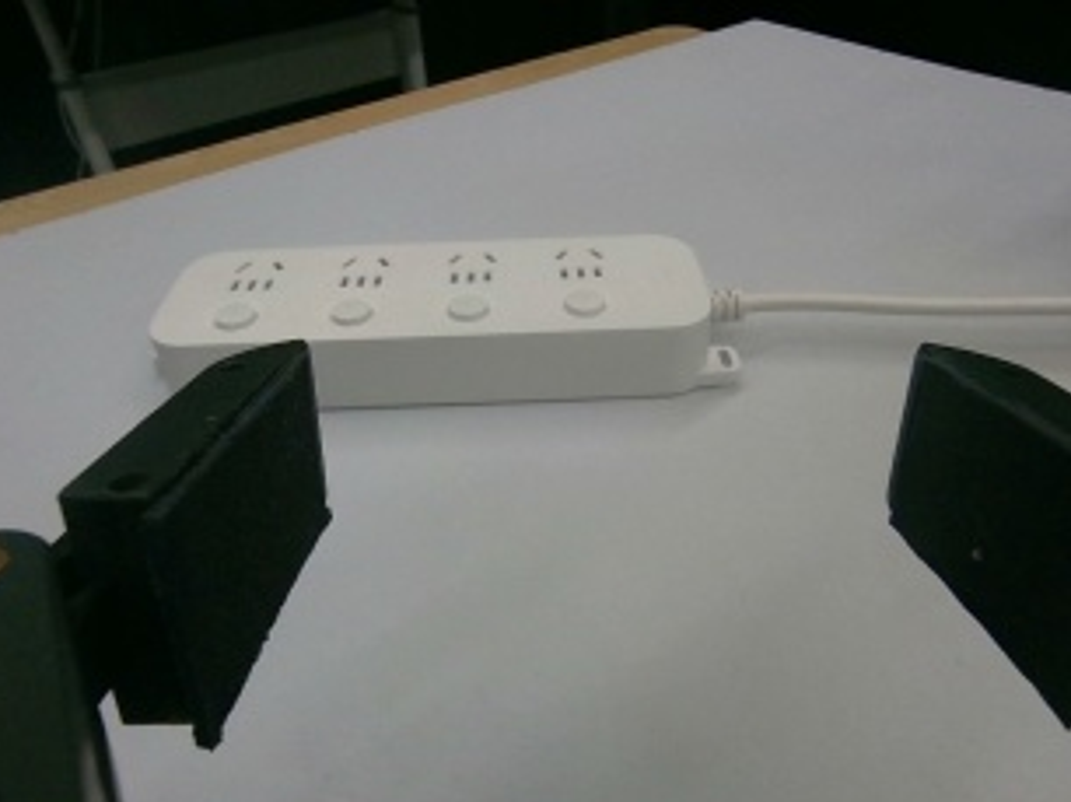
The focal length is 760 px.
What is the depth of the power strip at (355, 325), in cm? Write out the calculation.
Real span ≈ 19.8 cm
Endpoints: (152, 334), (708, 312)
Span in the image = √((708 − 152)² + (334 − 312)²) = 556 px
Distance = focal length × real span ÷ span in the image = 760 × 19.8 ÷ 556 = 27.1 cm
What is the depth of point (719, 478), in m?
0.251
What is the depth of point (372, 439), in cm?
27.2
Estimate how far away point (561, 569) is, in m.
0.225
